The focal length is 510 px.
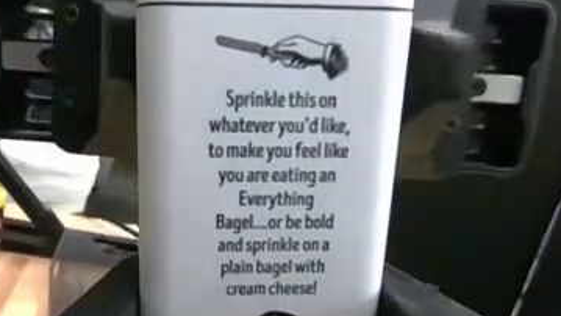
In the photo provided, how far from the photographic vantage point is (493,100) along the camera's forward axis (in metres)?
0.186

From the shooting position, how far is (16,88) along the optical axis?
0.169 m

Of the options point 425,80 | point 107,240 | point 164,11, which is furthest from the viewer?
point 107,240

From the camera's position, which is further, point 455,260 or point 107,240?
point 455,260

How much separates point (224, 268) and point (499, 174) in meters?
0.143

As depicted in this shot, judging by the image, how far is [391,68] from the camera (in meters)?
0.079

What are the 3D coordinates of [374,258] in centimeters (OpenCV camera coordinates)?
(1.5, 1.7, 8.4)

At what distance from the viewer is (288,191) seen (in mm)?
79

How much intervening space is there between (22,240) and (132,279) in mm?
638

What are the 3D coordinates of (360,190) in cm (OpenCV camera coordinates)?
(1.2, 0.5, 8.1)

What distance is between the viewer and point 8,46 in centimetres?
16.5

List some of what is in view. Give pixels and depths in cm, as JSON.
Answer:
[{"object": "white-top bagel spice jar", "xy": [260, 175], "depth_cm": 7.7}]

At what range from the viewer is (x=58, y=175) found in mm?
1990

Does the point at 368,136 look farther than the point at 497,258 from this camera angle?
No

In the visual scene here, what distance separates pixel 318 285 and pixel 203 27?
44 millimetres

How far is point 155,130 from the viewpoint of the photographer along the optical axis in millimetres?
74

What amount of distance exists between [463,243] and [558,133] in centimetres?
38.3

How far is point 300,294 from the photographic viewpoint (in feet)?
0.270
